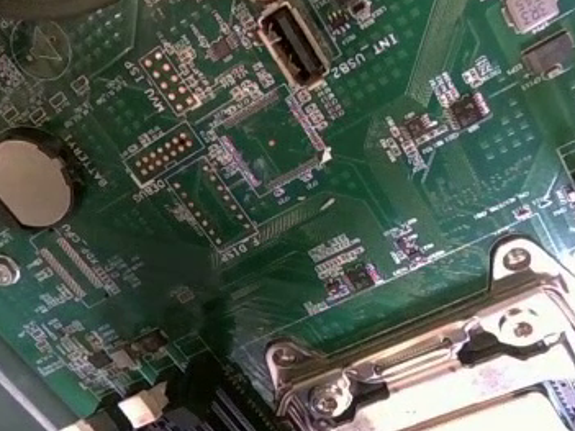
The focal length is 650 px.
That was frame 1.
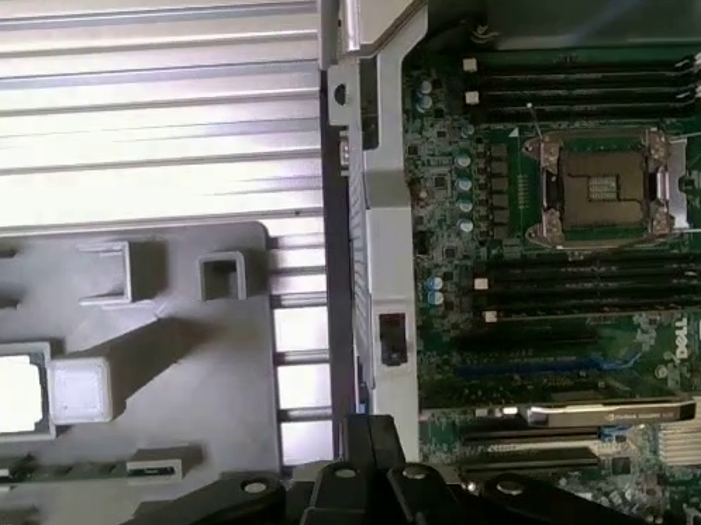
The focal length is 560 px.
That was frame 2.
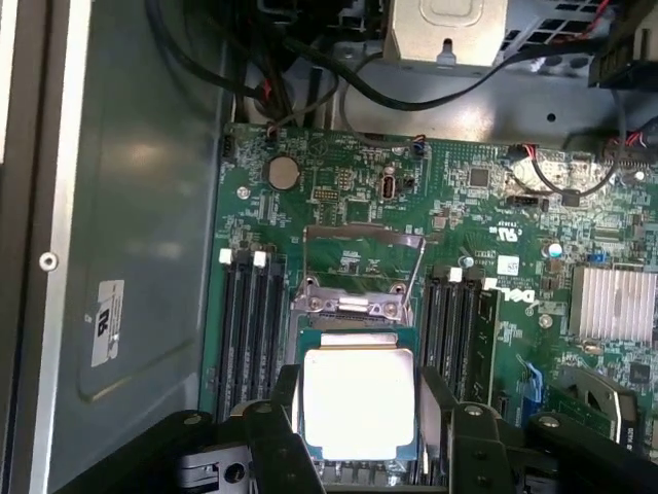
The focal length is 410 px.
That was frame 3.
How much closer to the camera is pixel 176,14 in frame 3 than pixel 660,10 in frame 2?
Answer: 13.6 cm.
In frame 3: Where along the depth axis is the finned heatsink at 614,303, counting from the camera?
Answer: 24.1 cm.
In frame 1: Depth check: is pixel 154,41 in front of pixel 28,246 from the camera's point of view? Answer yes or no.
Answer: Yes.
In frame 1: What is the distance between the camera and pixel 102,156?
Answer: 13.4 cm.
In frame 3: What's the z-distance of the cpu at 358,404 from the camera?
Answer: 13.5 cm.
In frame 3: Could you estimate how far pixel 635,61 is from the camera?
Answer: 17.9 cm.
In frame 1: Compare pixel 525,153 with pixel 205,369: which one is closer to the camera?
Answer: Pixel 525,153.
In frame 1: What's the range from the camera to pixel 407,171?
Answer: 12.9 cm.
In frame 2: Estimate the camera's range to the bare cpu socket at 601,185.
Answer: 36.3 cm.
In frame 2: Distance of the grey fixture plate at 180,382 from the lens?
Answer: 36.7 cm.
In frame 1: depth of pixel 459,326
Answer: 13.8 cm.
